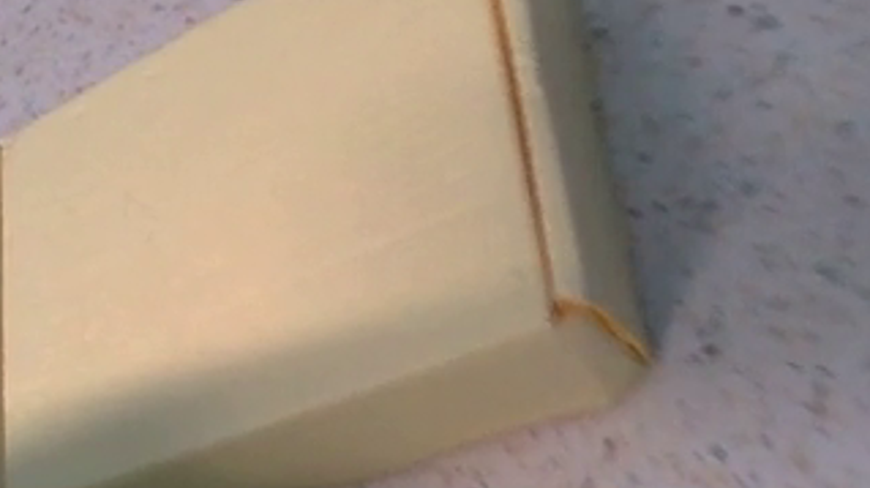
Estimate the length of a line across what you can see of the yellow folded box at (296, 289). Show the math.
True size ≈ 11.0 cm
Endpoints: (213, 19), (355, 480)
Apparent size = √((355 - 213)² + (480 - 19)²) = 482 px
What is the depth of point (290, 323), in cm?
21.3
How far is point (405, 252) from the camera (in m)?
0.20
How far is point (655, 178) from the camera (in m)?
0.22
